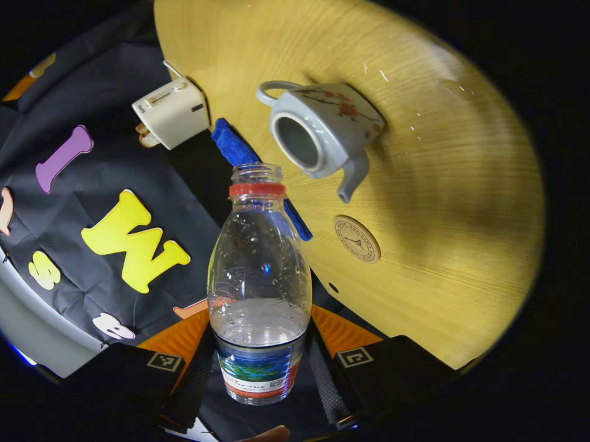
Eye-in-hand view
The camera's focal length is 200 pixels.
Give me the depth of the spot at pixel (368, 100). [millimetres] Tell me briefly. It's roughly 103 millimetres from the lens.
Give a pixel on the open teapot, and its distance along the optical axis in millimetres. (321, 132), 85 millimetres
